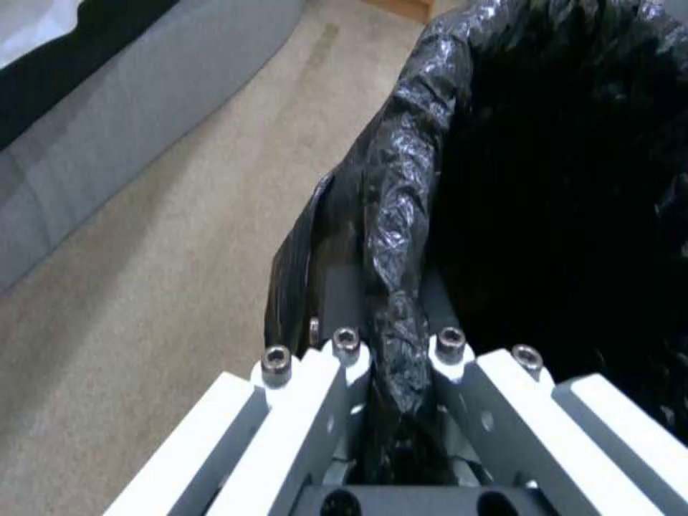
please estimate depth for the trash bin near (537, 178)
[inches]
7.7 in
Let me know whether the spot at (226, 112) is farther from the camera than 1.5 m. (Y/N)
N
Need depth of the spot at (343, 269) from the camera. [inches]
4.8 in
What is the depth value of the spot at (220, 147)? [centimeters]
72.2 cm
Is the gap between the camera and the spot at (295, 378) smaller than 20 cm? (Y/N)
Y
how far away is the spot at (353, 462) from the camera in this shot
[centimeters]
10.0 cm
